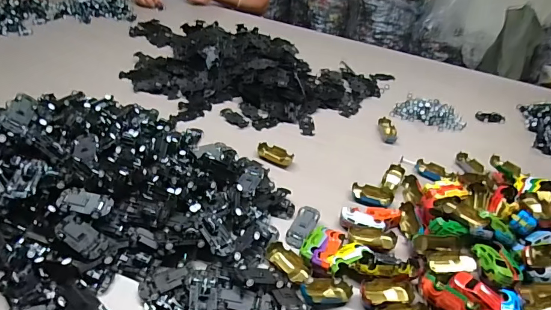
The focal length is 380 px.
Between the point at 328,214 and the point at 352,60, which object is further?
the point at 352,60

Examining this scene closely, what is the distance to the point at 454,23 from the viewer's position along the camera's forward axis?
221.8 cm

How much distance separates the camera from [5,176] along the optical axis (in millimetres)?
469

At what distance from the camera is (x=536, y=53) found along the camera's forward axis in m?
2.101

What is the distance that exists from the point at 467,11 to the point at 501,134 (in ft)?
5.550

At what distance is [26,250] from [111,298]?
119mm

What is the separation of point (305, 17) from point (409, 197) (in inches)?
76.17

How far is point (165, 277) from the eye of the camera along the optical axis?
44.4cm

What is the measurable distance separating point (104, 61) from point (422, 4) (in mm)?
1835

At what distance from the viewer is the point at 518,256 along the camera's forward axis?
514 mm

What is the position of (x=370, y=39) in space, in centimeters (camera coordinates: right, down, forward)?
(55.5, -67.0, 221.7)

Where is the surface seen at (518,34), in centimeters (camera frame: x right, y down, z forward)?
(112.2, -55.6, 175.7)

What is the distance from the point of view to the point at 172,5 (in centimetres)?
120.1

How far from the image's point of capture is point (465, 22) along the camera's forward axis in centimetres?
219.5

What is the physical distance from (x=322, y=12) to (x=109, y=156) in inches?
79.73

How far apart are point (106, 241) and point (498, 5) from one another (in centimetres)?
237.7

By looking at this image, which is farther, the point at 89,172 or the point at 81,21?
the point at 81,21

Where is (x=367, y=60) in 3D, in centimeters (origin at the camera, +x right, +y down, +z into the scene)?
(25.2, -25.8, 103.9)

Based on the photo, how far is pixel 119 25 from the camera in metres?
1.015

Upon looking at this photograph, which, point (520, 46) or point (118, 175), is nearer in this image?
point (118, 175)

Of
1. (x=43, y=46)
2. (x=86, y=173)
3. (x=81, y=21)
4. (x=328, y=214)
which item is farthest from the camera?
(x=81, y=21)

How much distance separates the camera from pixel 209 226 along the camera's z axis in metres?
0.471

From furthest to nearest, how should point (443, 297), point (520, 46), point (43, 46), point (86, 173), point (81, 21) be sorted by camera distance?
1. point (520, 46)
2. point (81, 21)
3. point (43, 46)
4. point (86, 173)
5. point (443, 297)
